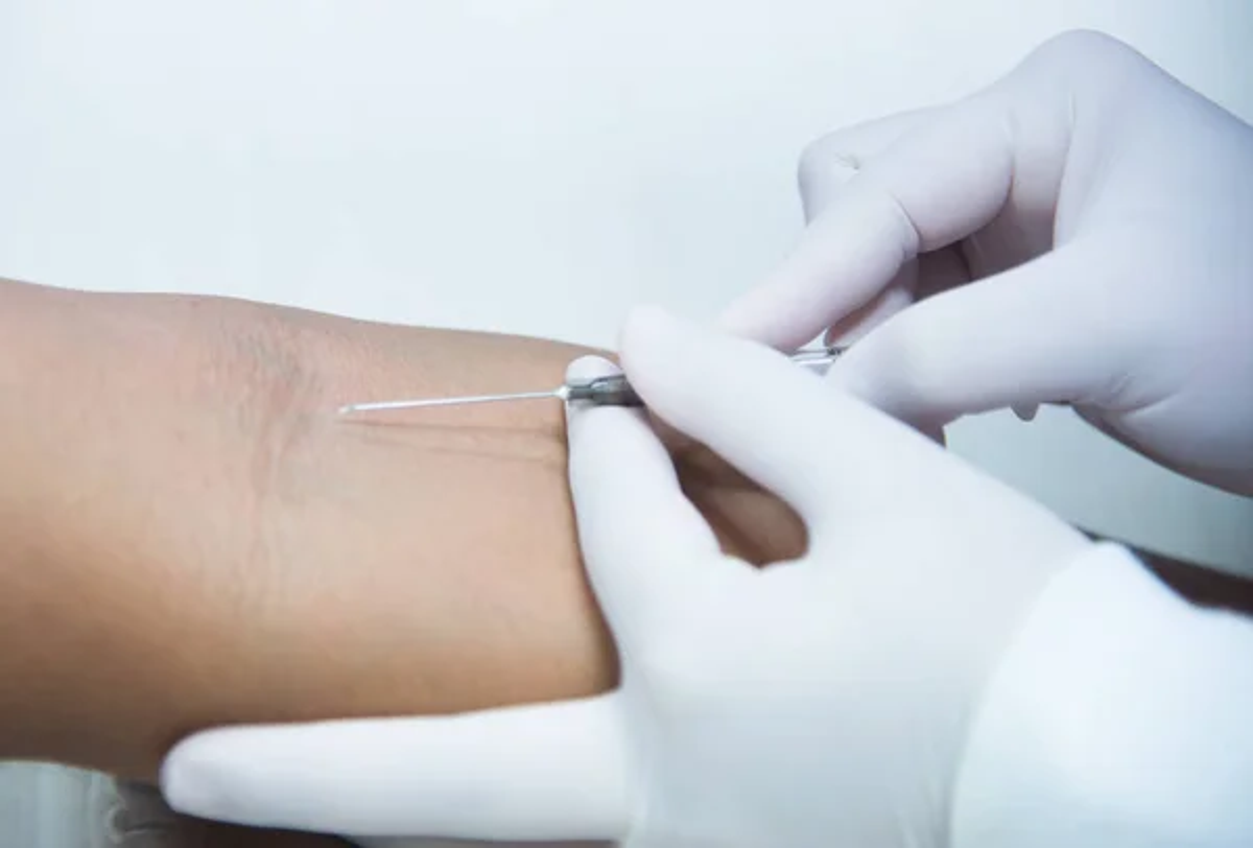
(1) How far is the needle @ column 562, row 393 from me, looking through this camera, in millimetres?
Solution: roughly 302 millimeters
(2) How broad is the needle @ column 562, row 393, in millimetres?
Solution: roughly 1 millimeter
